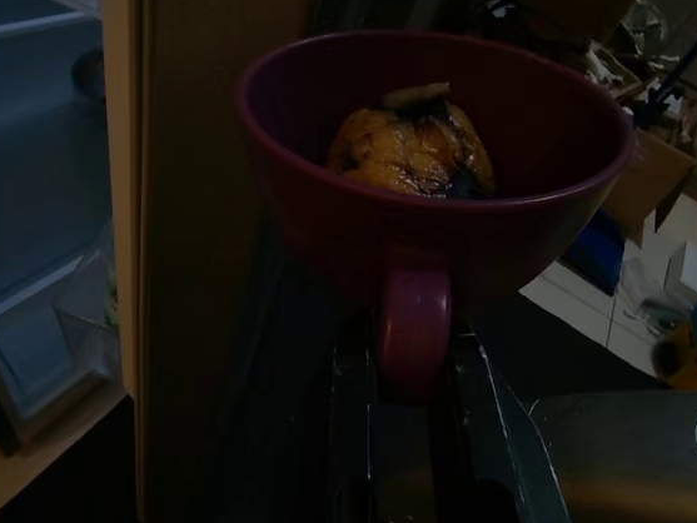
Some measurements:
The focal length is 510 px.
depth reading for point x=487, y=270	3.8 inches.
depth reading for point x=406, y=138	5.5 inches.
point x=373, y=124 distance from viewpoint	5.6 inches.
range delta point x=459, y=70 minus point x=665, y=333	-36.6 inches.
